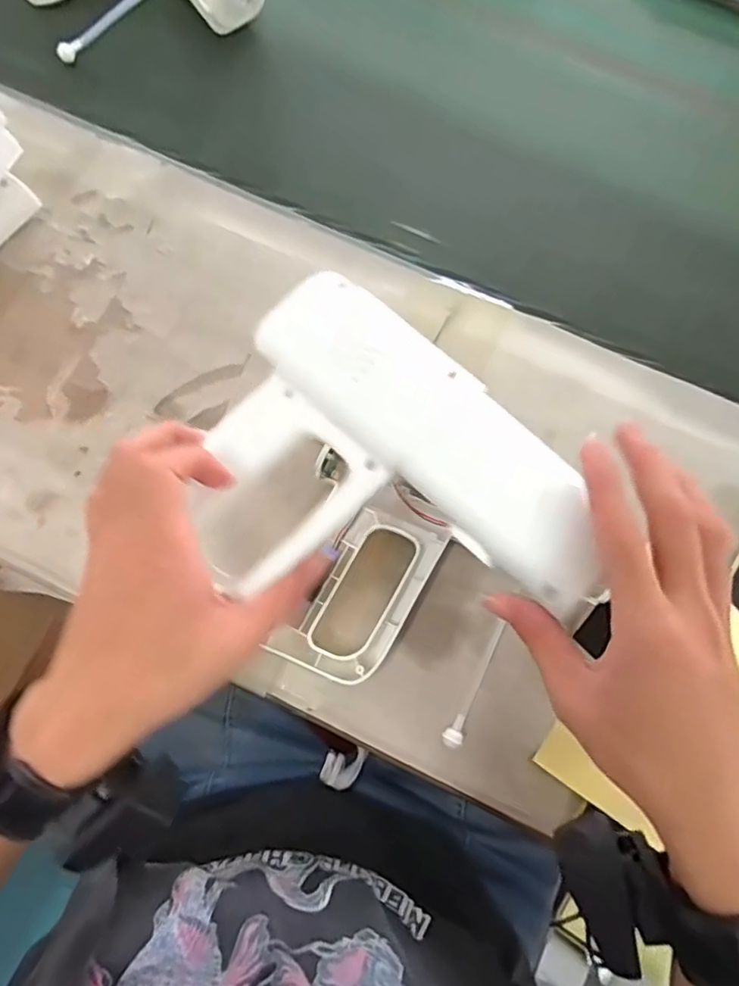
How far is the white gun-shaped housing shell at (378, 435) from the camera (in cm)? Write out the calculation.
Edges: (190, 501), (589, 504)
Real span ≈ 19.6 cm
Span in the image = sqrt((589 - 190)^2 + (504 - 501)^2) = 399 px
Focal length ≈ 600 px
Depth = focal length * real span / span in the image = 600 * 19.6 / 399 = 29.5 cm
